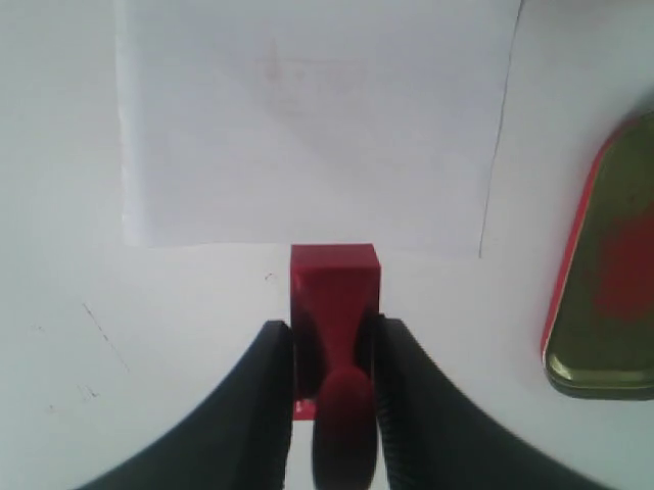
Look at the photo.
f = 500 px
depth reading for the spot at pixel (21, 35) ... 7.2 inches
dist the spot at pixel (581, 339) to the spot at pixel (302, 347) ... 7.0 inches
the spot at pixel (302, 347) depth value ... 4.5 inches
